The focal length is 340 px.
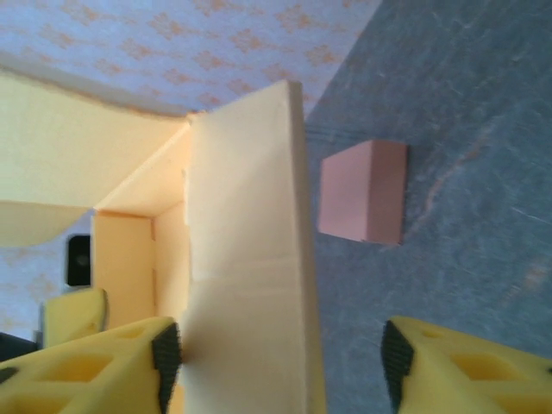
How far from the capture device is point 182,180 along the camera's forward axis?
167 millimetres

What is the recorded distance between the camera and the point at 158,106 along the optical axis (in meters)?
0.105

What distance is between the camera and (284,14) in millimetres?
477

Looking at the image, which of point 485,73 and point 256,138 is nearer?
point 256,138

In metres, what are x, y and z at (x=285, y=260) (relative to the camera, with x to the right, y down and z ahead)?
(0.001, 0.013, 0.078)

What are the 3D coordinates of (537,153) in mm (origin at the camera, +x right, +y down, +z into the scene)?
(155, -31, 201)

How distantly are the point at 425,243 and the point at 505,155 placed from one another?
10.5cm

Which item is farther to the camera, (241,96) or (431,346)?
(241,96)

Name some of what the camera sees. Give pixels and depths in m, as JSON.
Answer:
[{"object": "small pink block", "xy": [362, 194], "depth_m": 0.341}]

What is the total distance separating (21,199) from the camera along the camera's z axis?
0.181 m

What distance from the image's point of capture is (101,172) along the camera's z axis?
153 millimetres

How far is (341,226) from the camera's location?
390mm

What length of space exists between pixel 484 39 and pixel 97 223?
0.995ft

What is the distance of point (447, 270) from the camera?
270 millimetres

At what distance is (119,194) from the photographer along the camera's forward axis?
0.609ft

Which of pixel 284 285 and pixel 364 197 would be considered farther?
pixel 364 197

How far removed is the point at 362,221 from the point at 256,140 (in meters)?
0.267

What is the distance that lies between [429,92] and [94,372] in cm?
33.1
